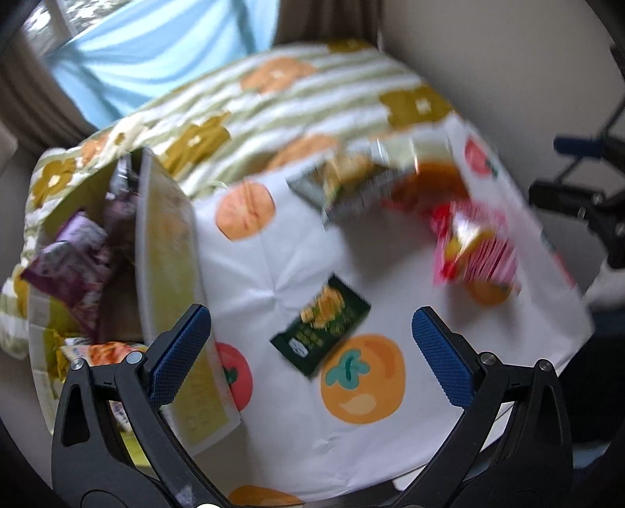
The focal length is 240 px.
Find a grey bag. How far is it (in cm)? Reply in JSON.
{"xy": [351, 187], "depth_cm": 23.0}
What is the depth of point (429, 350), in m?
0.087
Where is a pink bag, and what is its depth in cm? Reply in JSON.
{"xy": [477, 245], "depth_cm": 19.2}
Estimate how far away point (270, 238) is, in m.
0.294
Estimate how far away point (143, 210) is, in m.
0.179
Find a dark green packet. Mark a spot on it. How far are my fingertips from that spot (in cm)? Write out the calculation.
Where the fingertips would meet: pixel (312, 305), depth ≈ 13.1 cm
Dark green packet: pixel (321, 326), depth ≈ 23.9 cm
Ahead = object depth - fingertip depth = 23.9 - 13.1 = 10.8 cm
Right of the fingertips ≈ 1.0 cm
Down from the fingertips ≈ 5.2 cm
Straight-line distance = √(ahead² + right² + down²) = √(10.8² + 1.0² + 5.2²) = 12.0 cm
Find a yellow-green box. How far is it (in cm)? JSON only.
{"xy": [168, 250], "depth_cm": 21.2}
